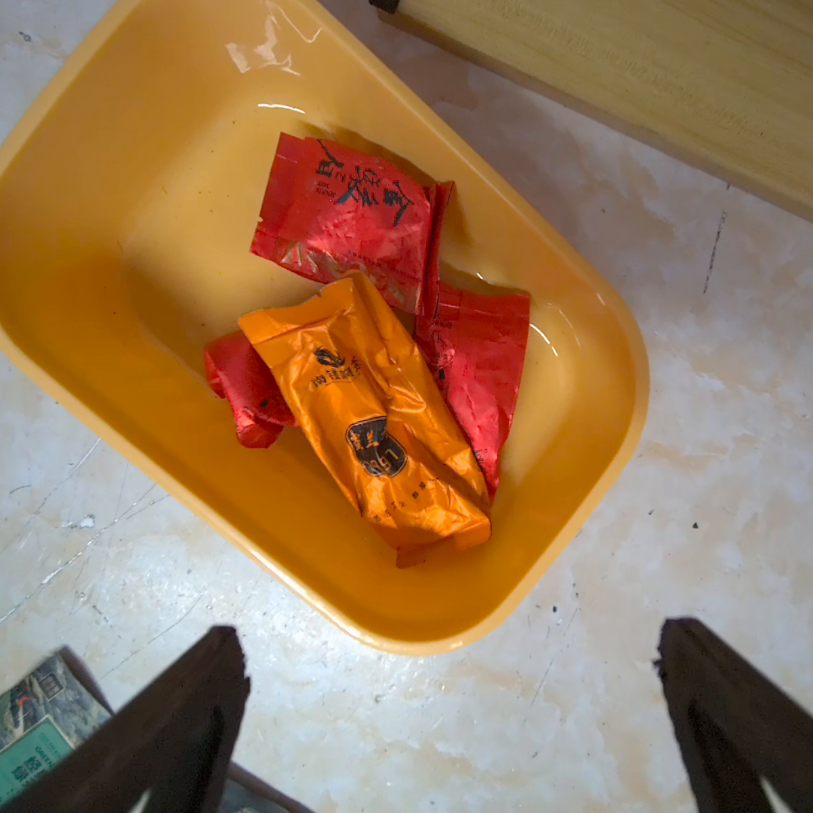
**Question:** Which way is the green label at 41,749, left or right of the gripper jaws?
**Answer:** left

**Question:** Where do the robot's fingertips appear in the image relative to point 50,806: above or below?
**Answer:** above

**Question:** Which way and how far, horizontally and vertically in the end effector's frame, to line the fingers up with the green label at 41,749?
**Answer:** 0.210 metres left and 0.166 metres down

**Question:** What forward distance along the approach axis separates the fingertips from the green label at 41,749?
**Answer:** 0.071 metres

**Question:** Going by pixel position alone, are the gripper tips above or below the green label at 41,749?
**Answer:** above

